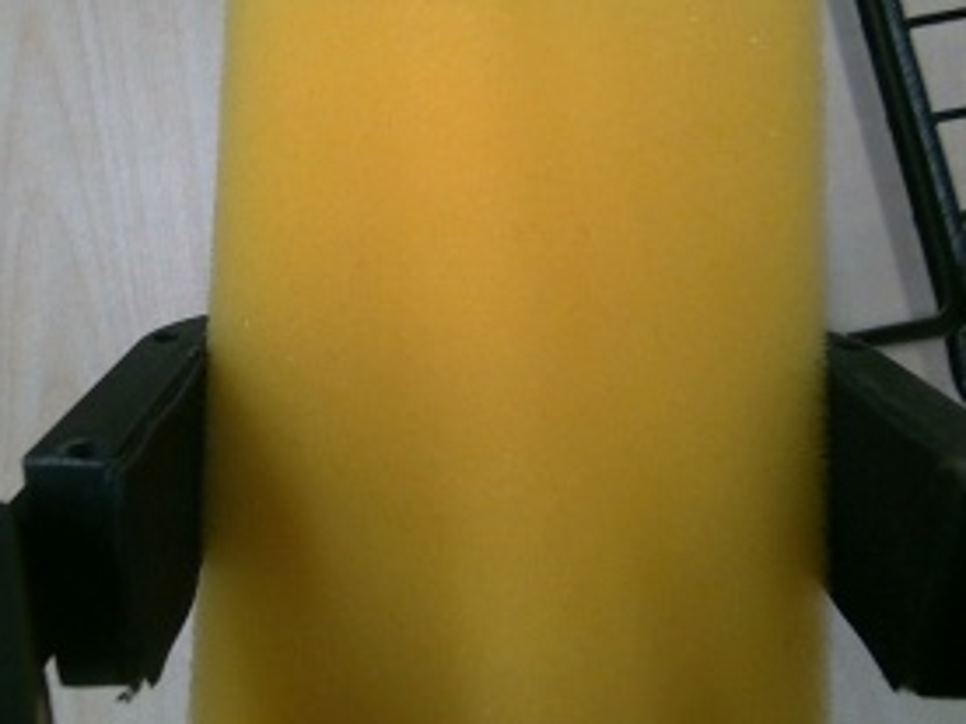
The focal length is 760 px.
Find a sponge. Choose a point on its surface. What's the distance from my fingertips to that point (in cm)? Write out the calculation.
Where the fingertips would meet: at (478, 348), depth ≈ 11.2 cm
Sponge: at (516, 480), depth ≈ 7.3 cm
Ahead = object depth - fingertip depth = 7.3 - 11.2 = -3.9 cm
Right of the fingertips ≈ 0.1 cm
Down from the fingertips ≈ 1.1 cm
Straight-line distance = sqrt(ahead^2 + right^2 + down^2) = sqrt((-3.9)^2 + 0.1^2 + 1.1^2) = 4.1 cm
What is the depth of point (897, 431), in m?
0.067
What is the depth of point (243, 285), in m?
0.077
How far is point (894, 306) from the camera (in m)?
0.162
